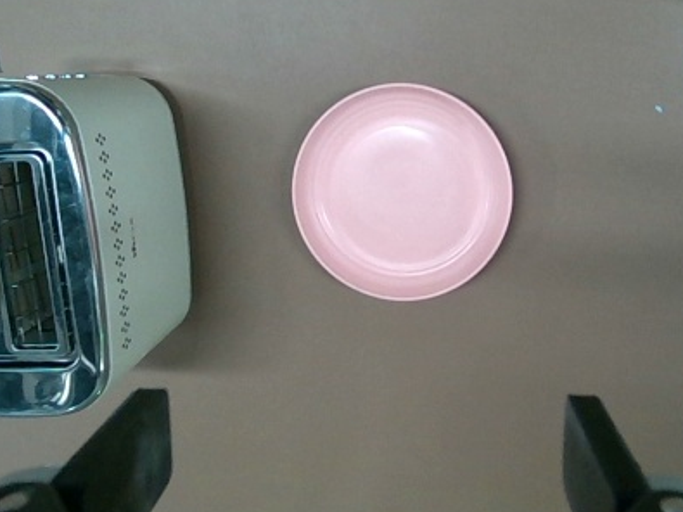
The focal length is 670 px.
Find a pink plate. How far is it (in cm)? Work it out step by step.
Location: (402, 179)
Edges: (293, 192), (510, 192)
Size in pixels = 510 − 293 = 217 px
True size ≈ 19.9 cm
Depth = focal length × true size ÷ size in pixels = 670 × 19.9 ÷ 217 = 61.4 cm
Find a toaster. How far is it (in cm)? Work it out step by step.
Location: (64, 161)
Edges: (20, 76), (58, 413)
Size in pixels = √((58 − 20)² + (413 − 76)²) = 339 px
True size ≈ 25.4 cm
Depth = focal length × true size ÷ size in pixels = 670 × 25.4 ÷ 339 = 50.2 cm
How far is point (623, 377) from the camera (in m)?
0.635
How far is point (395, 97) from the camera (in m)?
0.606
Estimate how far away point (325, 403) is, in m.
0.665
